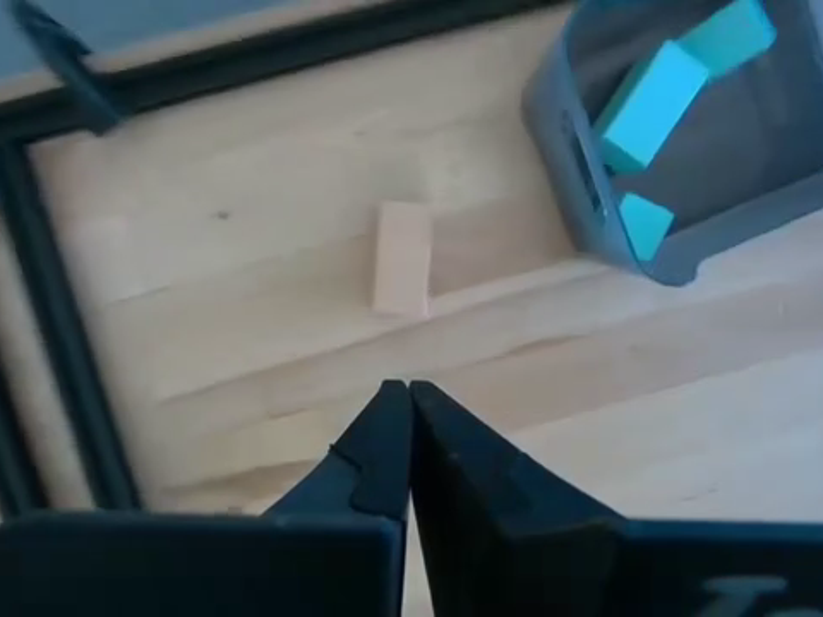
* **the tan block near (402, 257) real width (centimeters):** 3
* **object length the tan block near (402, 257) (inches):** 3
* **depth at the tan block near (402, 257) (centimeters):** 33
